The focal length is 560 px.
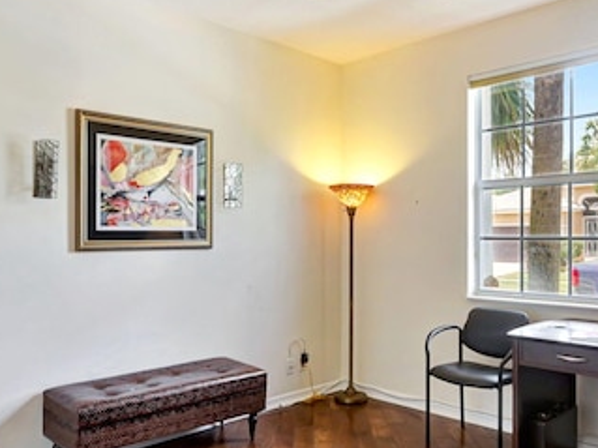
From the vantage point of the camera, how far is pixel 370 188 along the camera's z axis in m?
4.27

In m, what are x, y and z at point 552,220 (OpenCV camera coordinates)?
(1.61, -0.02, 3.54)

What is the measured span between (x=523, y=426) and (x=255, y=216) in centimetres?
218

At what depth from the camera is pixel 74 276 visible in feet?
10.1

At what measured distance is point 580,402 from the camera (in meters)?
3.19

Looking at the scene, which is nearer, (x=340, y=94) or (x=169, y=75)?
(x=169, y=75)

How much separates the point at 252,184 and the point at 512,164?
1.78 meters

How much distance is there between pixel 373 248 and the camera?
14.4 ft

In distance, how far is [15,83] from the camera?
9.53 ft

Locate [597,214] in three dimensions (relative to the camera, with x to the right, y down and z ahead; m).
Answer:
(1.80, -0.05, 3.35)

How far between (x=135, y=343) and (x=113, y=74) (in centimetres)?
159

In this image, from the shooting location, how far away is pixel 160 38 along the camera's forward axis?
351cm

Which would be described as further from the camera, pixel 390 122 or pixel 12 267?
pixel 390 122

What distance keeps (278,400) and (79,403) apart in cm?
170

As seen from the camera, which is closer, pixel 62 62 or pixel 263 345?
pixel 62 62

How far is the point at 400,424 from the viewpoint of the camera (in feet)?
12.1

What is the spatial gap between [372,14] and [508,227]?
1.66 m

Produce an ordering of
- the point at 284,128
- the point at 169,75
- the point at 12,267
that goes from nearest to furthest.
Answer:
the point at 12,267
the point at 169,75
the point at 284,128

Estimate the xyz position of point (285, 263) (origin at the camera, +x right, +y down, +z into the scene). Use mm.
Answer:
(-96, 304, 4181)

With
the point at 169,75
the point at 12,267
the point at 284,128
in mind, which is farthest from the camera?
the point at 284,128

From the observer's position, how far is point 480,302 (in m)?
3.72

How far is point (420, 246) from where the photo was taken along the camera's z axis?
4.06m

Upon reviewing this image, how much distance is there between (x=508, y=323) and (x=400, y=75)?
78.6 inches
